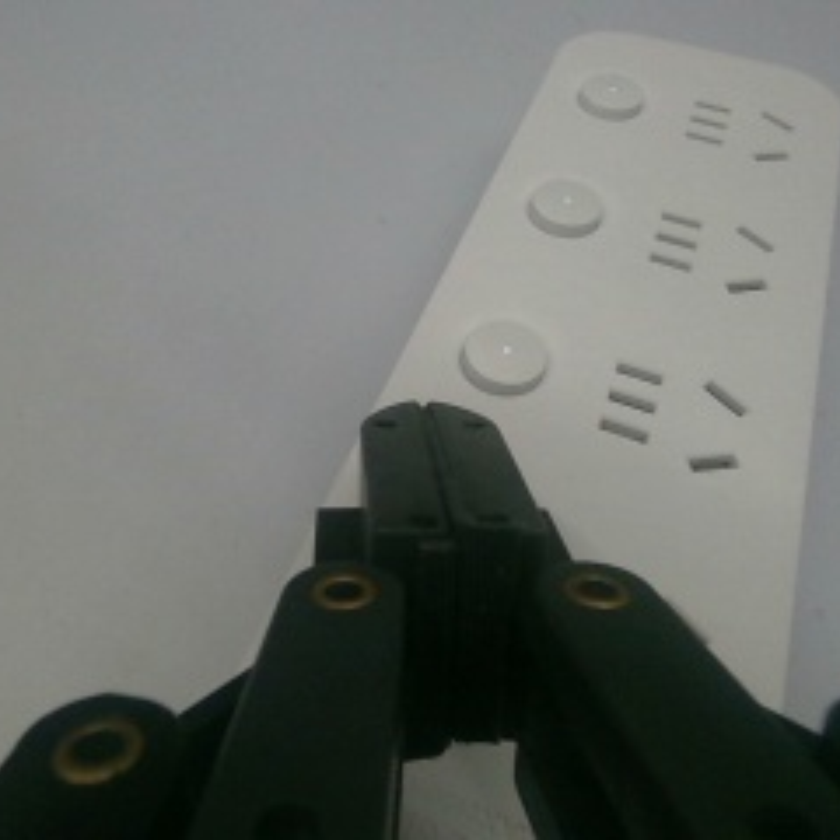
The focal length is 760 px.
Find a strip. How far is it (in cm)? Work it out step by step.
Position in the image: (645, 278)
Endpoints: (411, 339), (815, 381)
Size in the image = sqrt((815 - 411)^2 + (381 - 339)^2) = 406 px
Physical size: about 7.3 cm
Depth = focal length * physical size / size in the image = 760 * 7.3 / 406 = 13.7 cm
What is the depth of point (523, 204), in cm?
16.3
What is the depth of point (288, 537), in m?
0.15
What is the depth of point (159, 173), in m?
0.21
